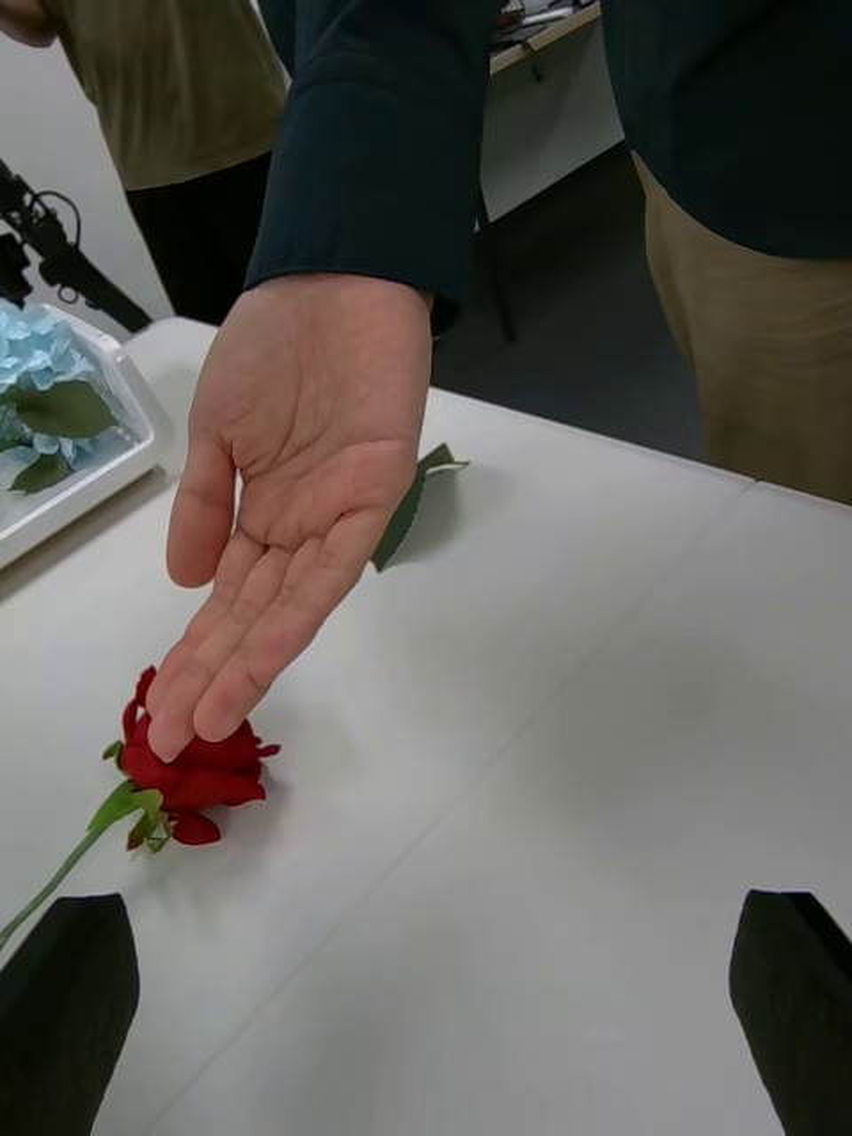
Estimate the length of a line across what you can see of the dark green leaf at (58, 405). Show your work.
Physical span ≈ 4.8 cm
Opposite edges: (56, 384), (63, 435)
Span in pixels = √((63 − 56)² + (435 − 384)²) = 51 px
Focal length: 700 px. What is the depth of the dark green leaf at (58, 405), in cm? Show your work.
Distance = focal length × physical span ÷ span in pixels = 700 × 4.8 ÷ 51 = 65.9 cm
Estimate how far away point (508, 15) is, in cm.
201.6
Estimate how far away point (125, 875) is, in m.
0.35
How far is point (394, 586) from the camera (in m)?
0.45
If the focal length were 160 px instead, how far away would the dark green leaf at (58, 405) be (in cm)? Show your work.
Distance = focal length × physical span ÷ span in pixels = 160 × 4.8 ÷ 51 = 15.1 cm
